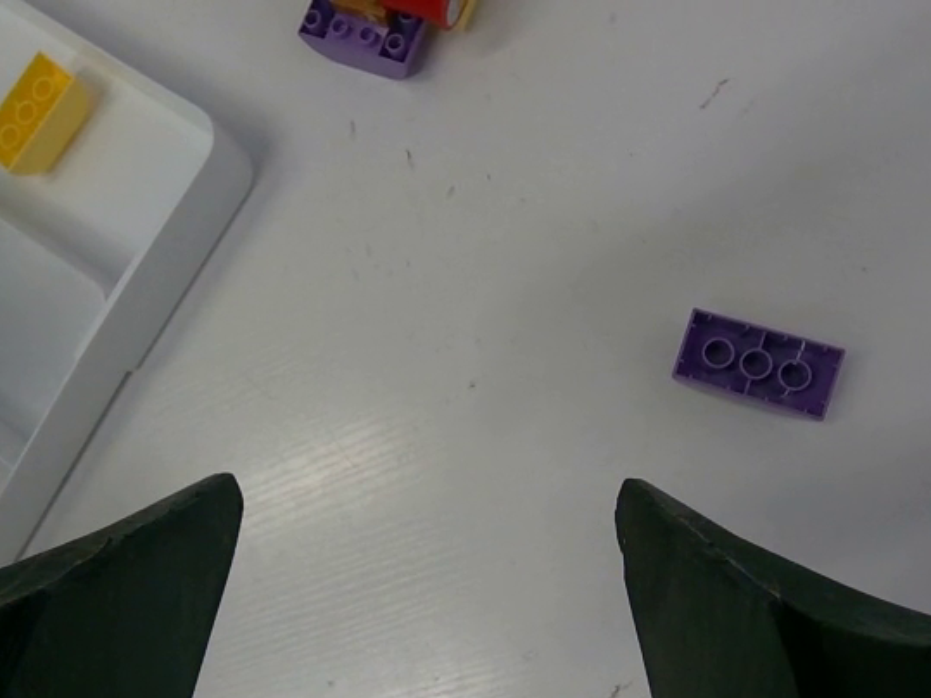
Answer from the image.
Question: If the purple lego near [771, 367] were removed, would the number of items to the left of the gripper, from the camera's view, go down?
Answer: no

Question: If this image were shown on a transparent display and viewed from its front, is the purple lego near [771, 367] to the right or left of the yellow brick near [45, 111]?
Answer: right

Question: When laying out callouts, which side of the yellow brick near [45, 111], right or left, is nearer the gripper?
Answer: right

